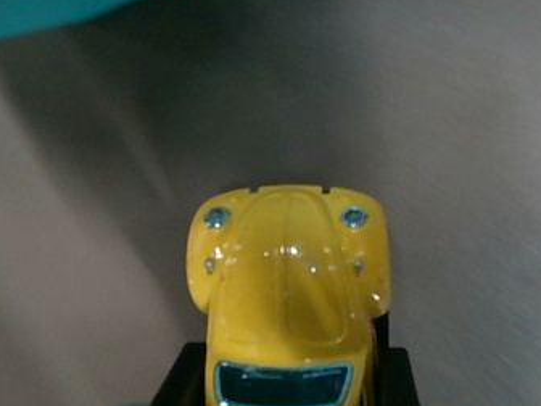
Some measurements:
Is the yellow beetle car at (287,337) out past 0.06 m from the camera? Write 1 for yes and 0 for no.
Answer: 1
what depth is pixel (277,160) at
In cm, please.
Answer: The depth is 18 cm.
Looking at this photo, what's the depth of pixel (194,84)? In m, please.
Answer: Maybe 0.17 m.
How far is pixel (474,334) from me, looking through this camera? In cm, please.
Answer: The depth is 18 cm.
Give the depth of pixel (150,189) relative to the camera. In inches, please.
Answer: The camera is 7 in from pixel (150,189).
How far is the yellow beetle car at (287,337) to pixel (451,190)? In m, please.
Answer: Approximately 0.07 m.
